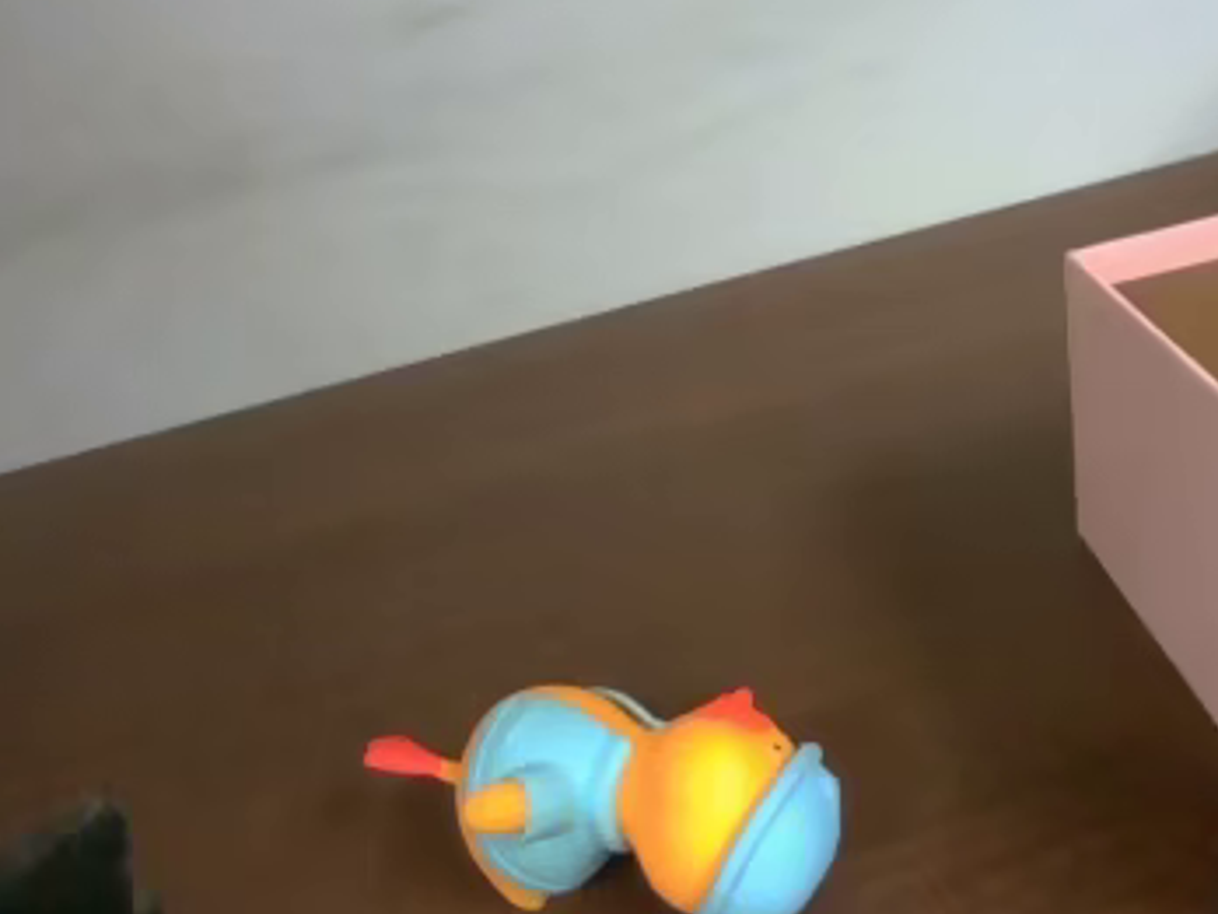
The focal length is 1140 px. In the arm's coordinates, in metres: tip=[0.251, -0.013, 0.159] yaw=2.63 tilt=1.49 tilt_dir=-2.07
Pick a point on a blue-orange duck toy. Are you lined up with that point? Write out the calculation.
Blue-orange duck toy: pixel (589, 782)
Where the gripper would land if it went straight down: below the image
Error right in the image ≈ -0.052 m
Error up in the image ≈ 0.132 m
Image right, in the arm's axes = (cos(yaw), sin(yaw)) = (cos(2.63), sin(2.63)) = (-0.872, 0.490)
Image up, in the arm's axes = (-sin(yaw), cos(yaw)) = (-0.490, -0.872)
Move = error right * image right + error up * image up = -0.052 * (-0.872, 0.490) + 0.132 * (-0.490, -0.872) = (-0.019, -0.141) m
Target = tip + move = (0.251, -0.013) + (-0.019, -0.141) = (0.232, -0.154) m
Distance to move = sqrt((-0.019)^2 + (-0.141)^2) = 0.142 m
Lined up (within 0.02 m)? 0.142 >= 0.02, so no
